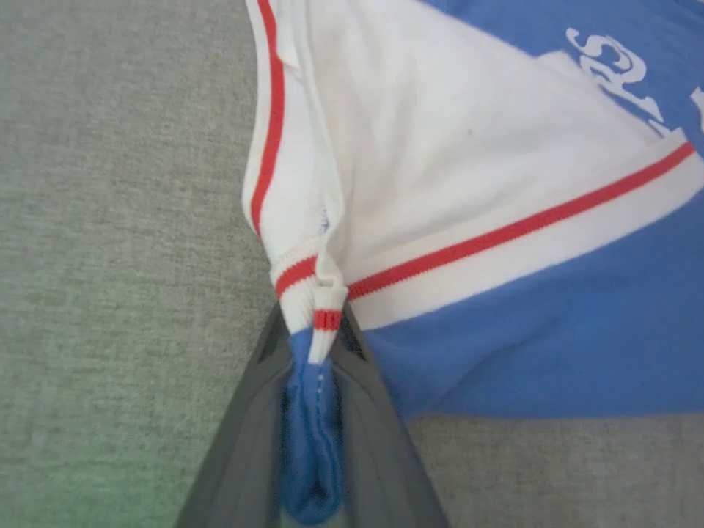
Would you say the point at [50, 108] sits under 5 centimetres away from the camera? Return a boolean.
false
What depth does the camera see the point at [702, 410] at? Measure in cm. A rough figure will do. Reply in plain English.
It's 11 centimetres away.
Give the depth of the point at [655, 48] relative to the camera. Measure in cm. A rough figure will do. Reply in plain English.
20 centimetres, roughly.
